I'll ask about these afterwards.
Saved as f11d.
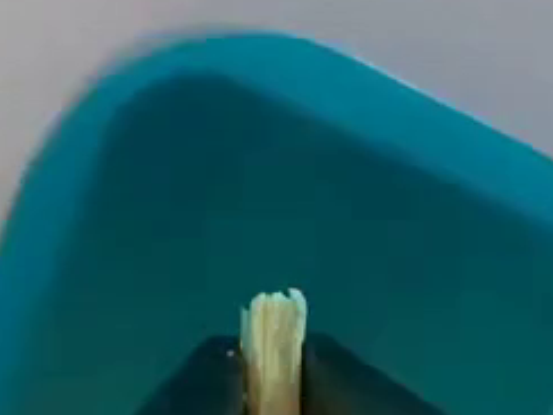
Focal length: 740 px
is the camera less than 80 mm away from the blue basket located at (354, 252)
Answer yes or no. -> no
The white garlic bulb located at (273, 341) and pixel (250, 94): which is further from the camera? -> pixel (250, 94)
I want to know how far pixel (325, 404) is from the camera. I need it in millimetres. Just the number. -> 80
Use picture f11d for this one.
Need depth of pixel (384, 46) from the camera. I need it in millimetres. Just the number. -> 132
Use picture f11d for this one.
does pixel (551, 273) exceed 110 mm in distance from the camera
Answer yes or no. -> yes
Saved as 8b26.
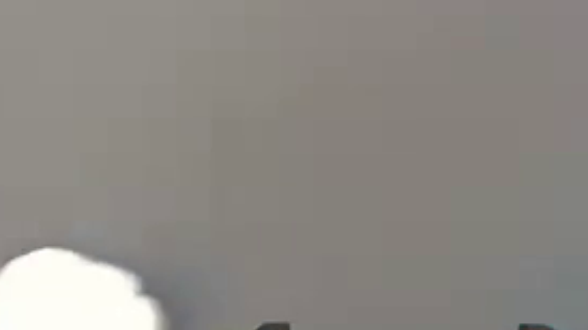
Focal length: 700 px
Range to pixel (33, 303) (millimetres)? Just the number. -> 210
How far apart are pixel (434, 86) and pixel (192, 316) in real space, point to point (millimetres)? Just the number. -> 108
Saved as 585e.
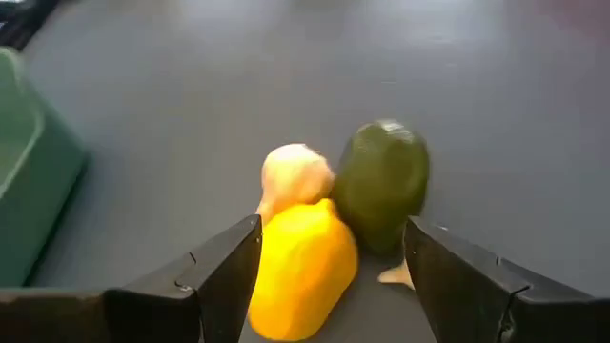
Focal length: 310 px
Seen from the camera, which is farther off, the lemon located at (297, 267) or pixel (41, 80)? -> pixel (41, 80)
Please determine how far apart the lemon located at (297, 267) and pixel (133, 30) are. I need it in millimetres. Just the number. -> 338
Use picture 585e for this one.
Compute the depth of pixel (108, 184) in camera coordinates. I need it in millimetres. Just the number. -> 226
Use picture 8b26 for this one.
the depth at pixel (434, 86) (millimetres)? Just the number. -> 216
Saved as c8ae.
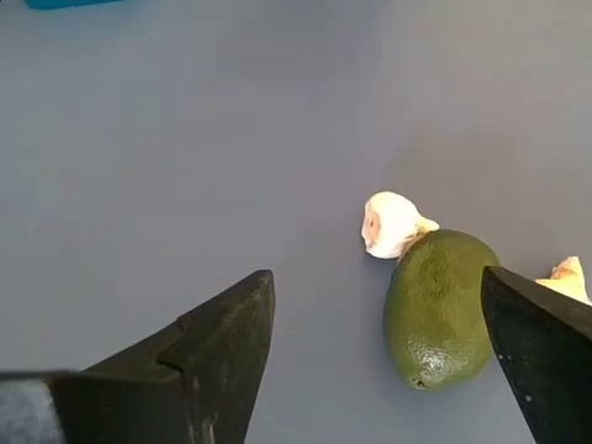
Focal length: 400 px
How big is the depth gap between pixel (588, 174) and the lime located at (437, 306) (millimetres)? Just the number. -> 67
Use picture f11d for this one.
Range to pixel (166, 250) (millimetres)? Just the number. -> 137
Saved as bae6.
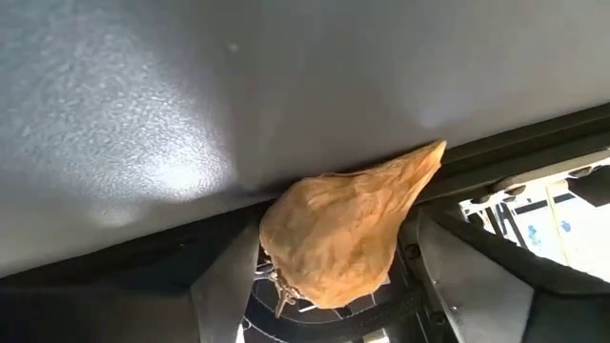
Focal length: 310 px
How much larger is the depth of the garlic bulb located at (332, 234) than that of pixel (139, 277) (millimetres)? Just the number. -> 36
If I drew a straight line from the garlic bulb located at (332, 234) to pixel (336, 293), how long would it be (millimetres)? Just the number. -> 19
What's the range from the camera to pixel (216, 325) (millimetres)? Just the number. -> 71
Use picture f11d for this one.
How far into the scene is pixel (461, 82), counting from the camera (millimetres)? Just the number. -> 138
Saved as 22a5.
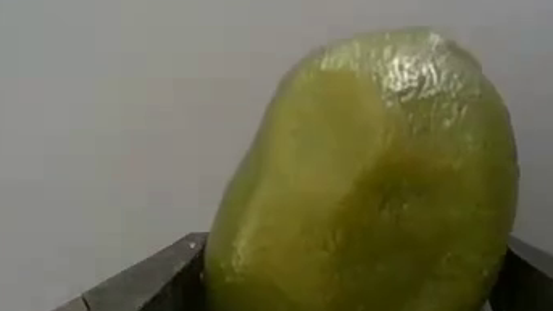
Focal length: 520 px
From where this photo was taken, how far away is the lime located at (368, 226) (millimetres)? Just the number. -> 78
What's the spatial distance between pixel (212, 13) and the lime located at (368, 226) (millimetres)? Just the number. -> 87
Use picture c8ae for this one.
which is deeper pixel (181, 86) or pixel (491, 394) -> pixel (181, 86)
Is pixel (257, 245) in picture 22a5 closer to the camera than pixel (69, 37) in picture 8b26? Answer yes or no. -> yes
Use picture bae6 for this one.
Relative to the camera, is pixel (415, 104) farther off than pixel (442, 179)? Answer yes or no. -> no
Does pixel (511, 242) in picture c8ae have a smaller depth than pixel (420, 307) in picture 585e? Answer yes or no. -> no
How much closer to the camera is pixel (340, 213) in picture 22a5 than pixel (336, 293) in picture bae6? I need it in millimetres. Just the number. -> 21
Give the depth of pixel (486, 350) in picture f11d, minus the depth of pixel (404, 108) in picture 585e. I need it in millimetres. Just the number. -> -75
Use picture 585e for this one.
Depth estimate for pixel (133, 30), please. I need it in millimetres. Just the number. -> 334
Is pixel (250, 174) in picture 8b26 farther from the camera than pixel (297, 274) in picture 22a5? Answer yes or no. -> yes
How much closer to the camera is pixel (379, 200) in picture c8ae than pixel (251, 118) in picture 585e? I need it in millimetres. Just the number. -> 39
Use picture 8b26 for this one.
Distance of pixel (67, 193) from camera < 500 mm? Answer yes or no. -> yes
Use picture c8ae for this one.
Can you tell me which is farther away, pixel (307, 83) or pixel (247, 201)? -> pixel (307, 83)
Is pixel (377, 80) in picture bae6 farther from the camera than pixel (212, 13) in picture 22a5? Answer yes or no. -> no
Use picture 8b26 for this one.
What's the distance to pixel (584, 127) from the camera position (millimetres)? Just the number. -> 220
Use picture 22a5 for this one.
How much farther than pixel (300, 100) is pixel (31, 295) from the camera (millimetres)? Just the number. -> 49
